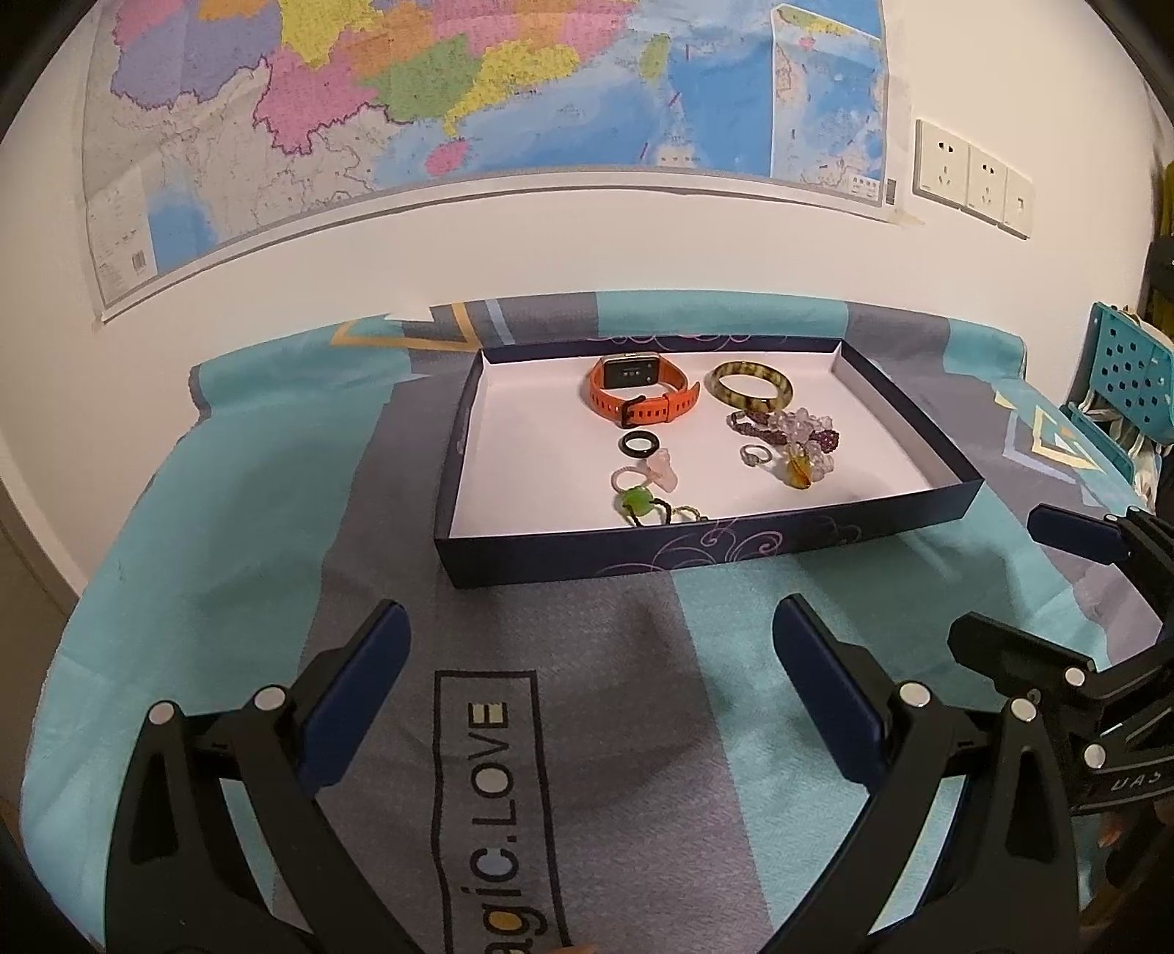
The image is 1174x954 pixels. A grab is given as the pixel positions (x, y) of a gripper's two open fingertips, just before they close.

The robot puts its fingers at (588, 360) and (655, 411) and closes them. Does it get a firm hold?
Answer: No

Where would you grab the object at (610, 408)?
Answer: [[577, 393], [710, 400]]

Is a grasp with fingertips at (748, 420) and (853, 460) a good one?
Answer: Yes

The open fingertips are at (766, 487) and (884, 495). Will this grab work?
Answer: No

